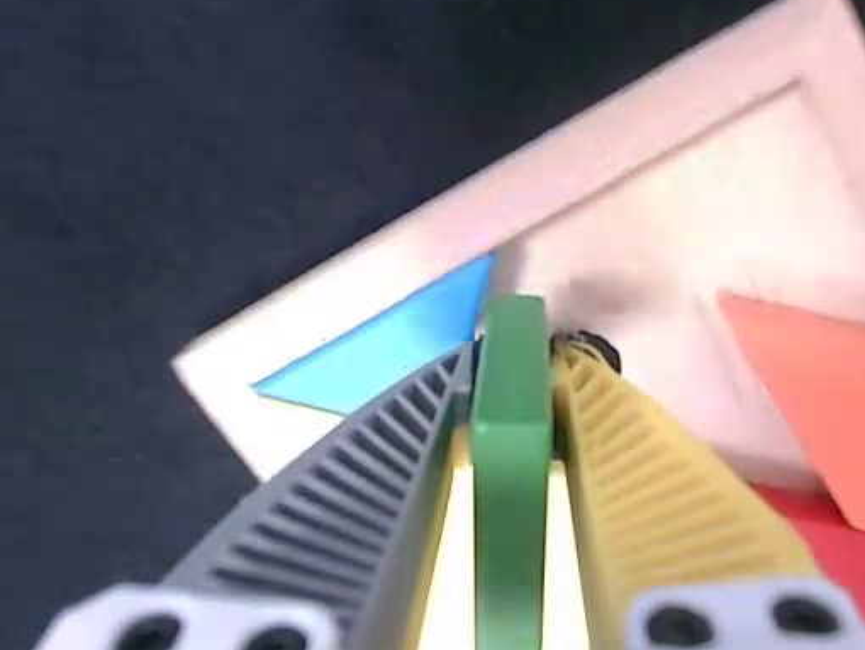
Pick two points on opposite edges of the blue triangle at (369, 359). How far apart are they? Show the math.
True size ≈ 3.7 cm
Edge pixels: (293, 403), (484, 294)
Size in the image = √((484 - 293)² + (403 - 294)²) = 220 px
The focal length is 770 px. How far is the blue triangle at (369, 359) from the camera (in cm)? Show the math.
Depth = focal length × true size / size in the image = 770 × 3.7 / 220 = 12.9 cm
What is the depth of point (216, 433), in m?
0.134
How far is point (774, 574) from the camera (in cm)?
8.1
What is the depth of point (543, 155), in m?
0.114
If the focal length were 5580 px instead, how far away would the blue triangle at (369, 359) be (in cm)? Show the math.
Depth = focal length × true size / size in the image = 5580 × 3.7 / 220 = 93.8 cm
